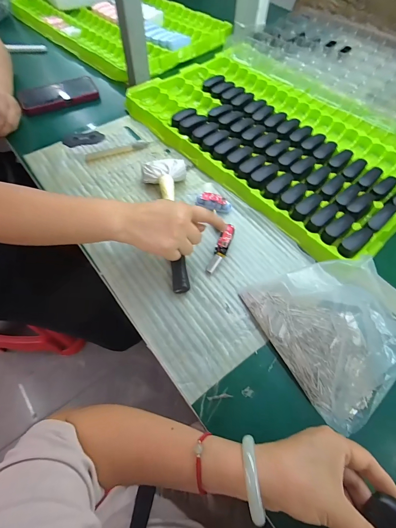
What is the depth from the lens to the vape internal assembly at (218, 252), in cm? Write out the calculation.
Opposite edges: (231, 225), (210, 275)
Physical size parallel to the image plane ≈ 8.5 cm
Apparent size = √((231 - 210)² + (275 - 225)²) = 54 px
Focal length ≈ 280 px
Distance = focal length × physical size / apparent size = 280 × 8.5 / 54 = 44.1 cm
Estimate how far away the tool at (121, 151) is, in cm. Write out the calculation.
Opposite edges: (85, 159), (150, 143)
Physical size parallel to the image plane ≈ 13.3 cm
Apparent size = √((150 - 85)² + (159 - 143)²) = 67 px
Distance = focal length × physical size / apparent size = 280 × 13.3 / 67 = 55.6 cm
